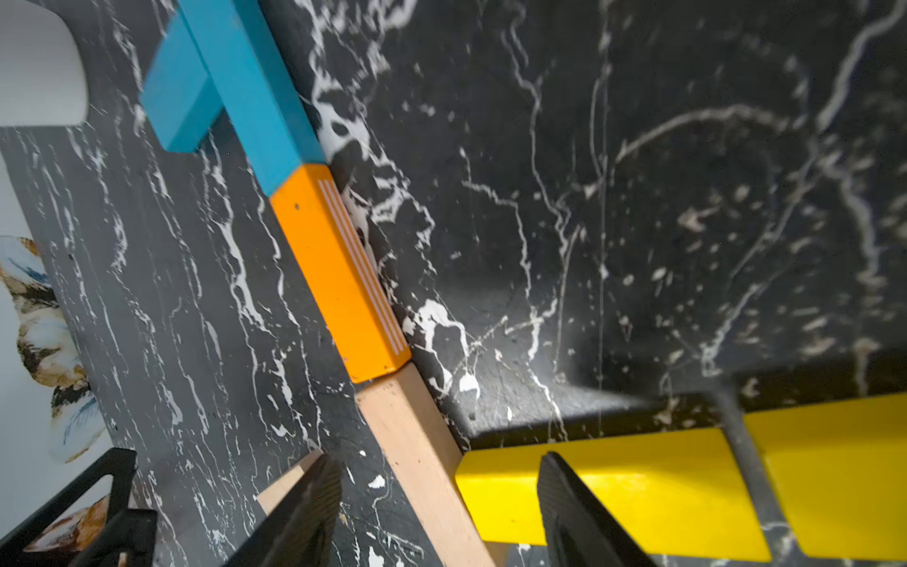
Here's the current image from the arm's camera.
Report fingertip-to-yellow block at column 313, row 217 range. 9.8 cm
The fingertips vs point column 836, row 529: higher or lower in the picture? higher
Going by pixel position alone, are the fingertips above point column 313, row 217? no
